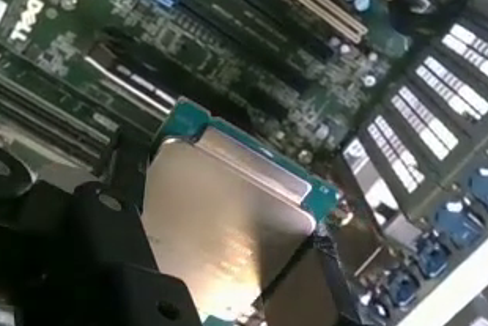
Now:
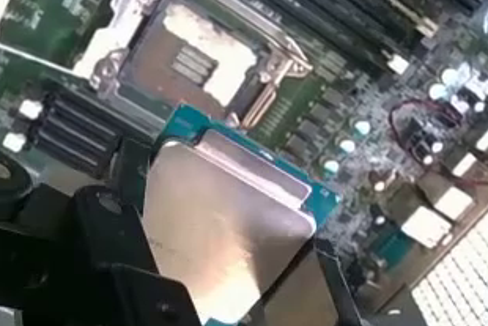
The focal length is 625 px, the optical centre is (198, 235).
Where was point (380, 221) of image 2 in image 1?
hidden
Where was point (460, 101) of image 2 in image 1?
hidden
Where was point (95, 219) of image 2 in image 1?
on the gripper
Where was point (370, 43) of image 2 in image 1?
hidden
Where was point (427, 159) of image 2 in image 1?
hidden
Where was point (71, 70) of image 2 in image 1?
out of view
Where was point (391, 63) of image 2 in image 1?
hidden
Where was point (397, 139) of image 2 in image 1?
hidden
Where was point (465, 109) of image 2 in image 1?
hidden
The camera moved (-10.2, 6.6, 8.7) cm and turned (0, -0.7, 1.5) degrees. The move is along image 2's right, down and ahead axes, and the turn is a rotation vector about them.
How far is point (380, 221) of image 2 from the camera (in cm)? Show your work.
In image 1: hidden, so can't triangulate
Depth by eye ≈ 35.2 cm
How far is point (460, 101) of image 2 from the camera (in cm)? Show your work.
In image 1: hidden, so can't triangulate
Depth by eye ≈ 32.5 cm
